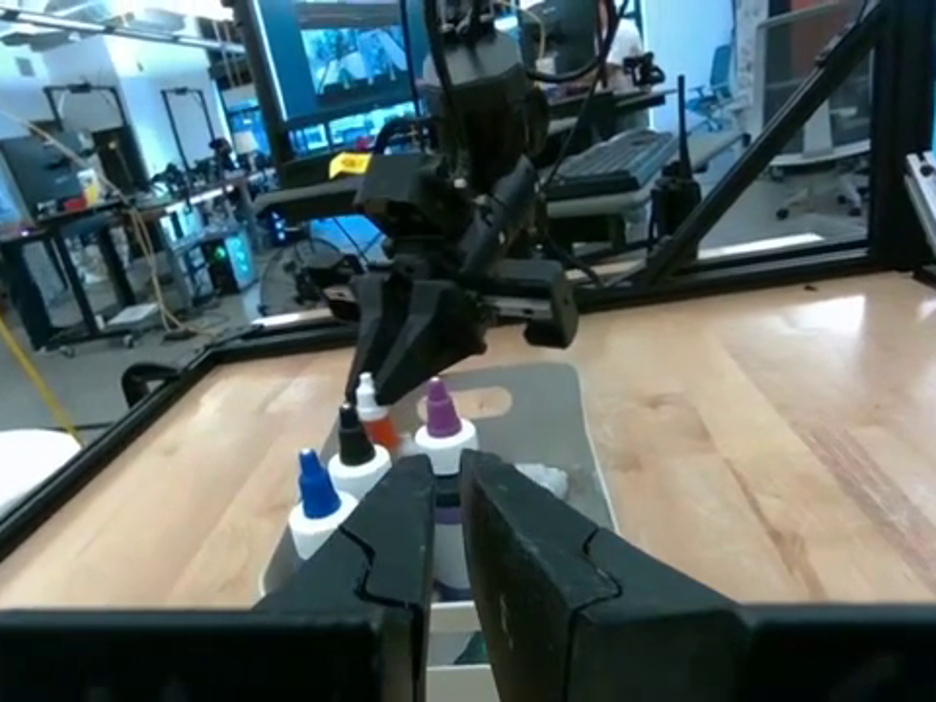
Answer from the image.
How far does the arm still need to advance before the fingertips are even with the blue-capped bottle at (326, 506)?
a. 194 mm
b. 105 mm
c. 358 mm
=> b. 105 mm
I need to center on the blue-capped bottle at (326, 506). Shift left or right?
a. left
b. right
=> a. left
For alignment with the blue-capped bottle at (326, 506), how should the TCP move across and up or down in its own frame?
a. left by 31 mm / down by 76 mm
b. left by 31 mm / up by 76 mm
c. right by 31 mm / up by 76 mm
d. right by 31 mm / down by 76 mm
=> a. left by 31 mm / down by 76 mm
